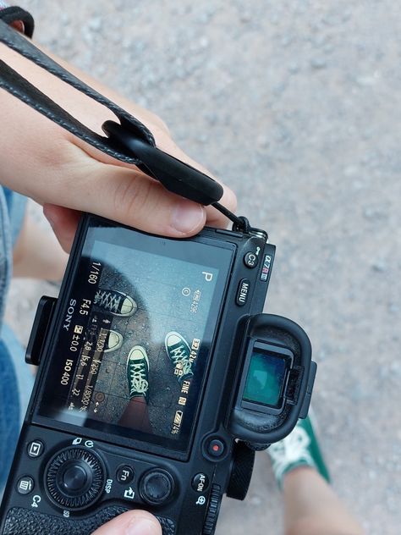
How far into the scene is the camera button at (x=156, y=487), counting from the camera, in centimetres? 30.6cm.
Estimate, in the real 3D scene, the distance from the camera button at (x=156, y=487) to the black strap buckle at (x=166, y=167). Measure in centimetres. 11.5cm.
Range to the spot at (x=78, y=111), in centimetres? 32.1cm.
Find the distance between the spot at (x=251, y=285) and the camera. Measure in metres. 0.317m.
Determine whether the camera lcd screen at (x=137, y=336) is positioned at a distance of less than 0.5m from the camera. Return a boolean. True
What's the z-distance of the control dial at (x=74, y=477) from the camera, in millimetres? 304mm.
